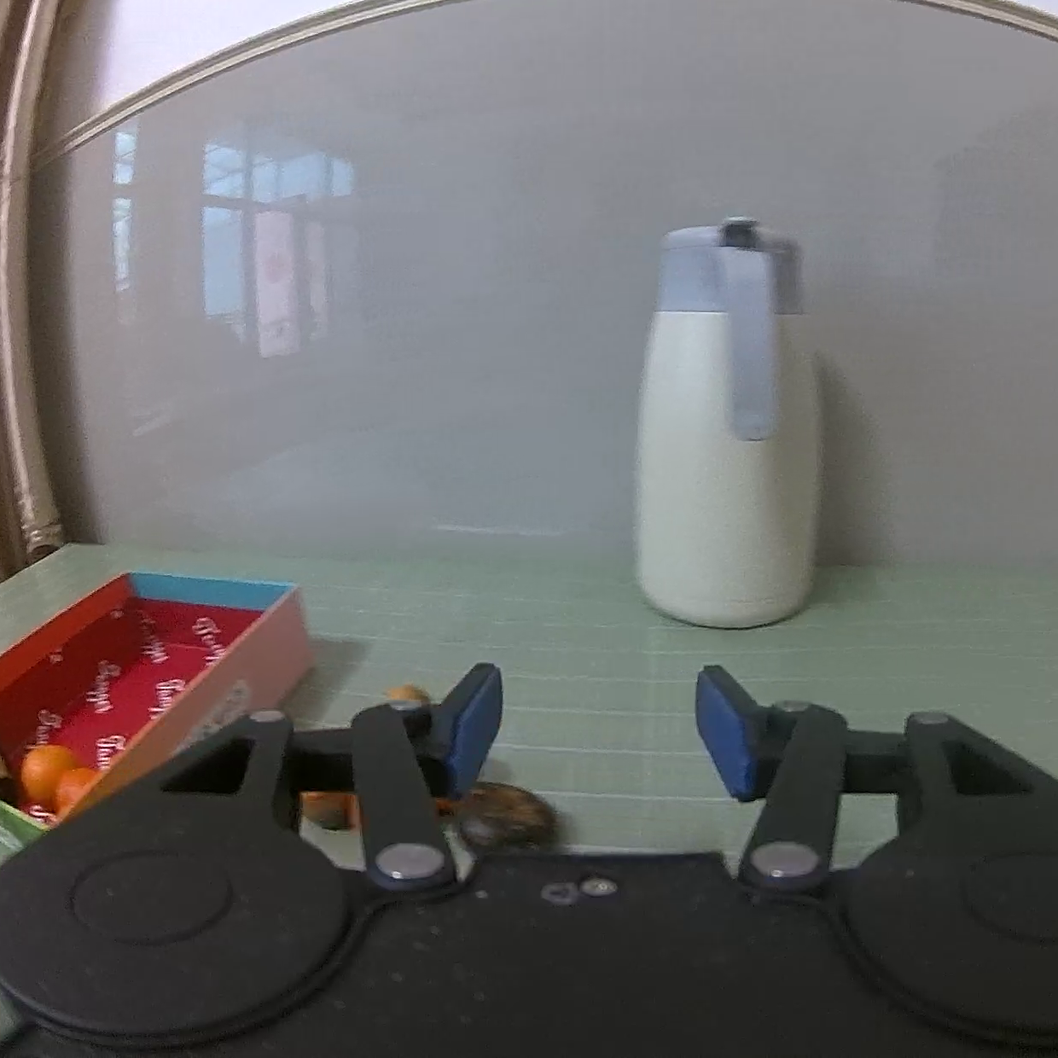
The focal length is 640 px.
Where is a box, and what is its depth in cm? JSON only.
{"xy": [148, 663], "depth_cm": 37.6}
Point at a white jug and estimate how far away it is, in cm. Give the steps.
Pixel: (726, 508)
Edge pixels: (639, 421), (819, 424)
Apparent span = √((819 - 639)² + (424 - 421)²) = 180 px
Physical span ≈ 12.4 cm
Depth = focal length · physical span / apparent span = 640 · 12.4 / 180 = 44.1 cm
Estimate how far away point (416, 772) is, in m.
0.08
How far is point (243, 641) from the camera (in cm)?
31.0
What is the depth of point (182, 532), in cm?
63.9
